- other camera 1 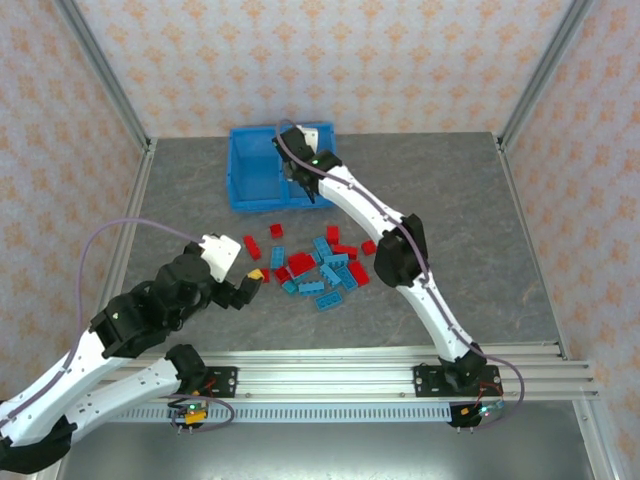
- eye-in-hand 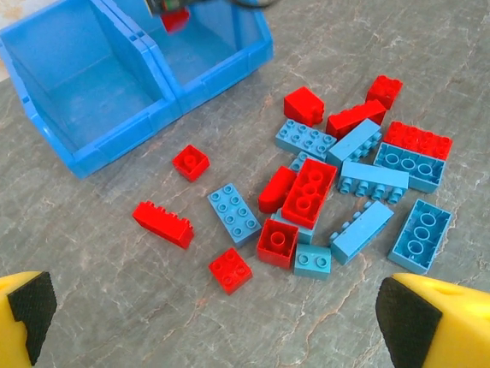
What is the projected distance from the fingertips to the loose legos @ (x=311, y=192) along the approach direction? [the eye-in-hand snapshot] 21.3 centimeters.
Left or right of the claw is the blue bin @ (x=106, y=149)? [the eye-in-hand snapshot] Left.
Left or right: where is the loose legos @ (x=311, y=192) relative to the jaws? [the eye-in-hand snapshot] Right.
